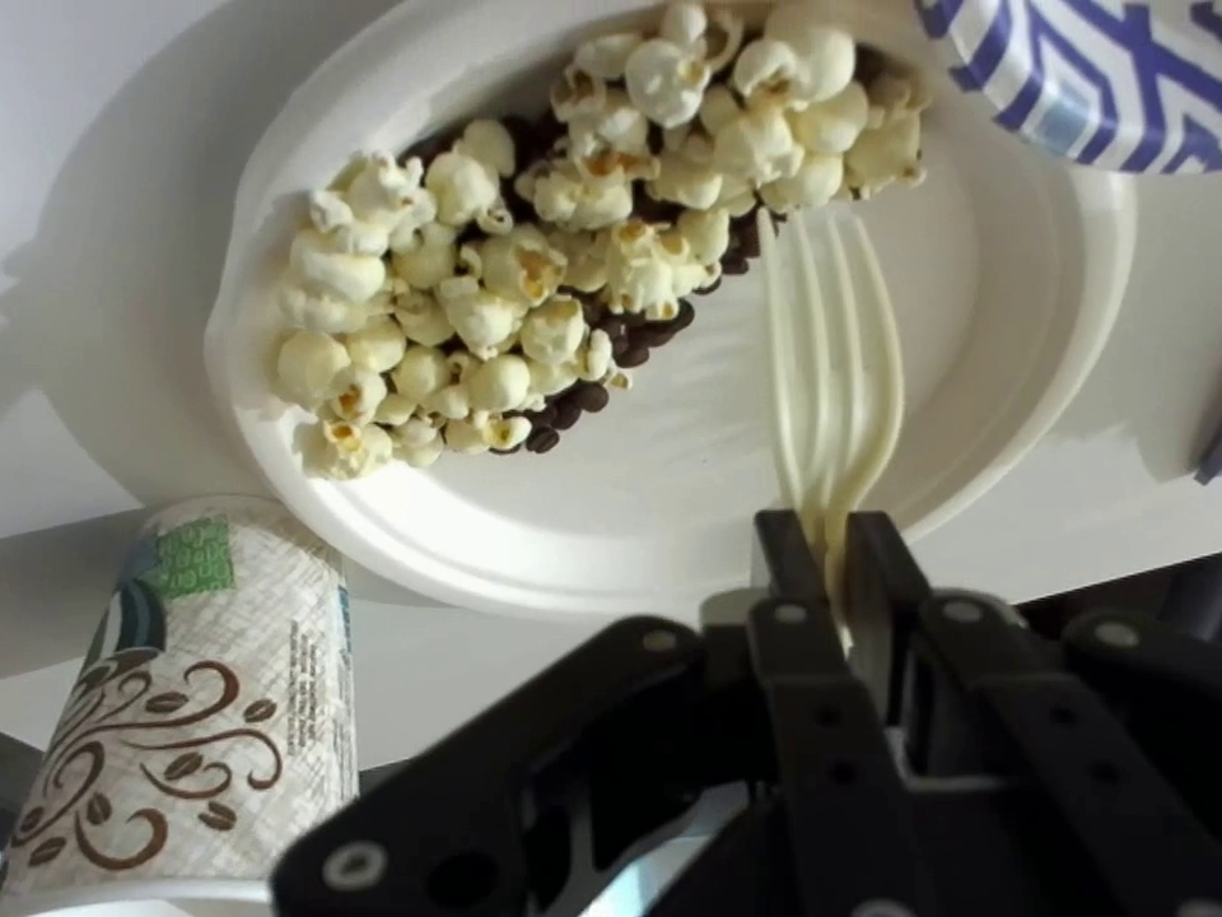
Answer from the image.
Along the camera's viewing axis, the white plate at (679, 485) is thirty centimetres out.
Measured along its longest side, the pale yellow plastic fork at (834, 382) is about six centimetres.
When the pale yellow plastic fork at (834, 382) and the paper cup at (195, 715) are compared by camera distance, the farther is the paper cup.
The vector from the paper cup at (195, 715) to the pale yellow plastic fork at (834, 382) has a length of seventeen centimetres.
